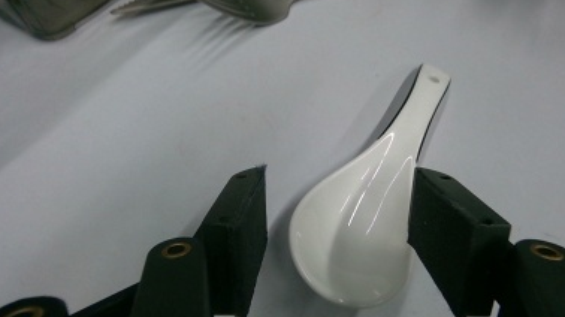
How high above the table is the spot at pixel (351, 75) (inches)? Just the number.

0

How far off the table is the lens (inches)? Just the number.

5

